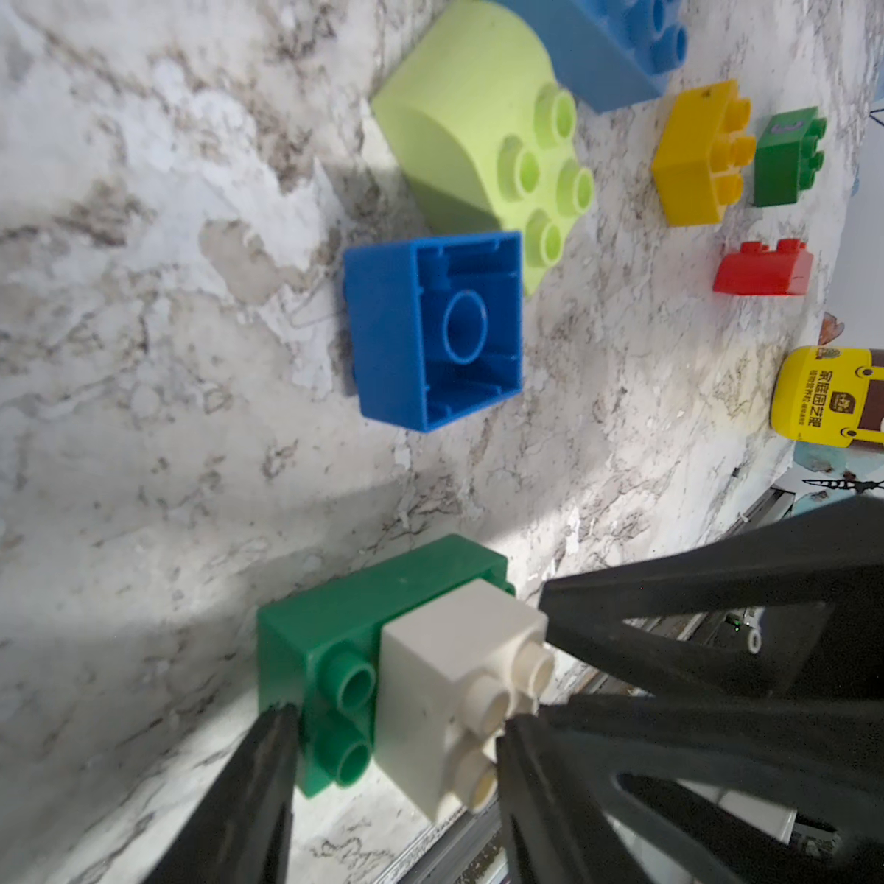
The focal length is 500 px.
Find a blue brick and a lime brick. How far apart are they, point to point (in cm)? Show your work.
Blue brick: at (435, 329), depth ≈ 9.4 cm
Lime brick: at (472, 145), depth ≈ 9.5 cm
Offset in the image plane ≈ 3.4 cm
Depth offset = 9.5 - 9.4 = 0.1 cm
Straight-line distance = √(offset in the image plane² + depth offset²) = √(3.4² + 0.1²) = 3.4 cm
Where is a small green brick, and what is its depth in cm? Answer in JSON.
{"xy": [787, 156], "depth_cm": 26.0}
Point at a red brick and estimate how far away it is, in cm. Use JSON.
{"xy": [760, 268], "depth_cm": 25.2}
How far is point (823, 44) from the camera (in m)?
0.322
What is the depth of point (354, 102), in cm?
9.7
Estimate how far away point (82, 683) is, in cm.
8.4
